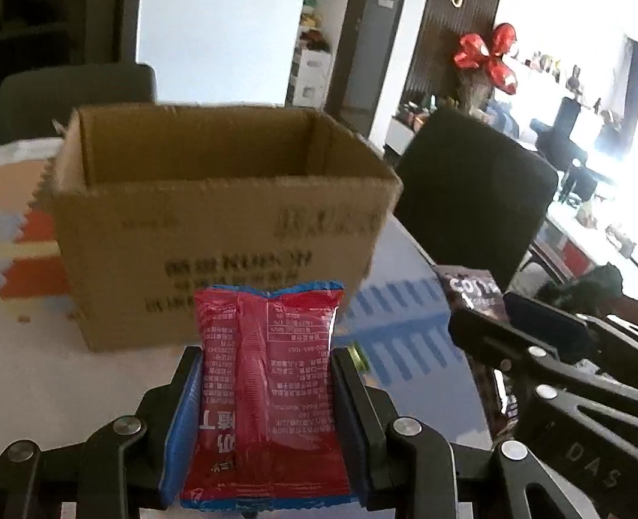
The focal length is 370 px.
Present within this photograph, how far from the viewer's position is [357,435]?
0.257ft

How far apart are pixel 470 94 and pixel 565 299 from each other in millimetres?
2356

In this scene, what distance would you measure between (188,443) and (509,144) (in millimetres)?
802

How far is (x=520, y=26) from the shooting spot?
219.5 cm

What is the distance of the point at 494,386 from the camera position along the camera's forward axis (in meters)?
0.142

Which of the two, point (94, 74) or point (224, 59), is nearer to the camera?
point (94, 74)

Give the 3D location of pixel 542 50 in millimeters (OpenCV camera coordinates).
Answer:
(2015, -1770, 2385)

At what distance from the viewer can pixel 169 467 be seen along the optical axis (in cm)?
6.3

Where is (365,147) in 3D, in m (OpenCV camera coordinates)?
(0.039, -0.090, 0.288)

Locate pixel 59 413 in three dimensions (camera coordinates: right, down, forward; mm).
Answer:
(-179, 111, 196)

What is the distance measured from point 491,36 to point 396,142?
3.975 ft

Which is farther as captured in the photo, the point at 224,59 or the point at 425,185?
the point at 224,59

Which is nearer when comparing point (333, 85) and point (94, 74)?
point (94, 74)

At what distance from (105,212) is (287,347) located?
13.1cm

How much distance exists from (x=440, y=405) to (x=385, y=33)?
3.461 meters

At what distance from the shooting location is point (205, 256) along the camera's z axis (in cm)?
22.3

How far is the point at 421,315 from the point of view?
1.231 ft

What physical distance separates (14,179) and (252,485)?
54.6 cm

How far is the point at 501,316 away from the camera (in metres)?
0.174

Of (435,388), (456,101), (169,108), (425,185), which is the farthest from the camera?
(456,101)

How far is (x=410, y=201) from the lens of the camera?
838 mm

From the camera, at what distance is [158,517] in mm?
169

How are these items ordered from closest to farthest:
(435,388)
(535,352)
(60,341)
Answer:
(535,352), (60,341), (435,388)
